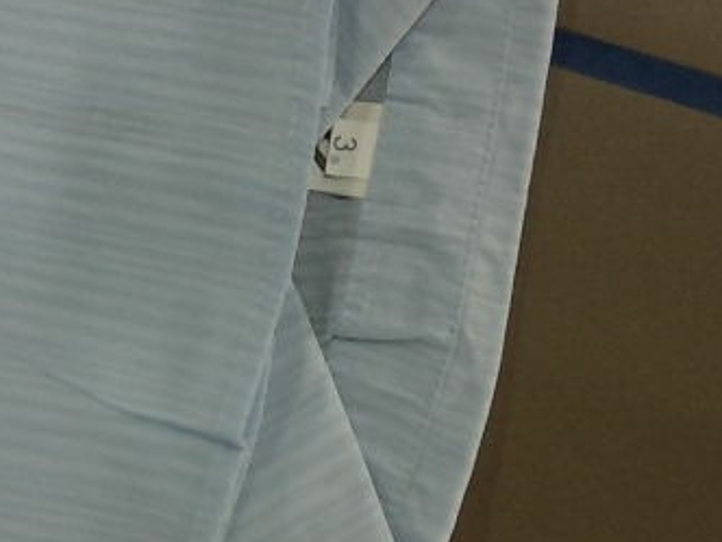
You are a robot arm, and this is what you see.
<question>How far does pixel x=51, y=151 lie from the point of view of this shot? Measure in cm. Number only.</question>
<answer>26.1</answer>
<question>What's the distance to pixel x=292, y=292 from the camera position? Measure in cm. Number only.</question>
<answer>25.6</answer>
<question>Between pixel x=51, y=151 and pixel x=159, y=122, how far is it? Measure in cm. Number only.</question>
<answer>3.0</answer>
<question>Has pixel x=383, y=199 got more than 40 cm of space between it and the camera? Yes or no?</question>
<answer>no</answer>
